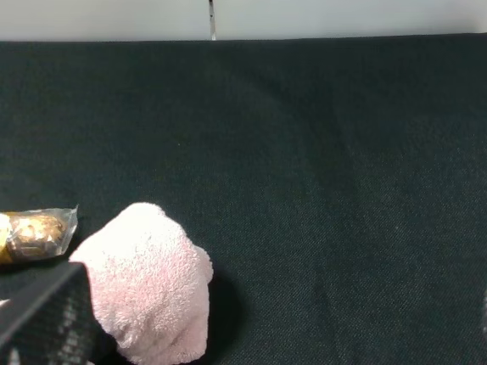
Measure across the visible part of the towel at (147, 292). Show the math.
Real span ≈ 8.9 cm
Edges: (101, 325), (205, 253)
Apparent span = √((205 − 101)² + (325 − 253)²) = 126 px
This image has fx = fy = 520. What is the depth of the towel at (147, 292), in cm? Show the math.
Distance from the camera = focal length × real span / apparent span = 520 × 8.9 / 126 = 36.7 cm
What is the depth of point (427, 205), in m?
0.488
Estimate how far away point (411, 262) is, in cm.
44.4
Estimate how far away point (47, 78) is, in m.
0.592
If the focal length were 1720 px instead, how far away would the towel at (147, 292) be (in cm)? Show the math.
Distance from the camera = focal length × real span / apparent span = 1720 × 8.9 / 126 = 121.5 cm
